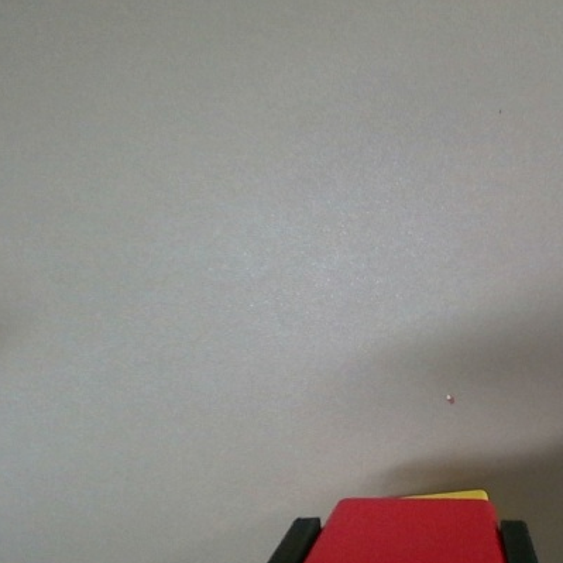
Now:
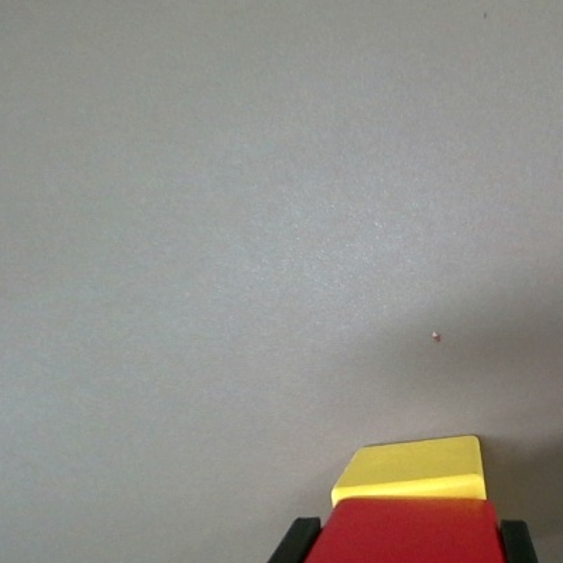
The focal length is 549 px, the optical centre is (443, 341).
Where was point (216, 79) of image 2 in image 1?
[255, 162]
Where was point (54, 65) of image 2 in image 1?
[109, 147]
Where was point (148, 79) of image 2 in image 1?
[193, 161]
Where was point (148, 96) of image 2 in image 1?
[193, 176]
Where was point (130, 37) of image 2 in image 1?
[178, 123]
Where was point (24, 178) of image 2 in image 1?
[76, 247]
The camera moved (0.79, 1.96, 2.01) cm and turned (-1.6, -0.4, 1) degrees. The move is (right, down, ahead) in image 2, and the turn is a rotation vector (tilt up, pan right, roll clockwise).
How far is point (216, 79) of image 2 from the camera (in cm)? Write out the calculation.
In image 1: (255, 162)
Lens distortion: small
Corrected for the turn = (255, 162) rotated by (1.6, 0.4, -1) degrees = (254, 149)
Parallax in y = 149 - 79 = 70 px
Pixels from centre = 149 - 341 = -192 px
Depth = (focal length × move down - pixels from centre × move ahead) / parallax = (549 × 1.96 - (-192) × 2.01) / 70 = (1076.04 - (-385.92)) / 70 = 1461.96 / 70 = 20.9 cm
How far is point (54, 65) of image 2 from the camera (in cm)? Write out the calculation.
In image 1: (109, 147)
Lens distortion: small
Corrected for the turn = (109, 147) rotated by (1.6, 0.4, -1) degrees = (107, 136)
Parallax in y = 136 - 65 = 71 px
Pixels from centre = 136 - 341 = -205 px
Depth = (focal length × move down - pixels from centre × move ahead) / parallax = (549 × 1.96 - (-205) × 2.01) / 71 = (1076.04 - (-412.05)) / 71 = 1488.09 / 71 = 21.0 cm
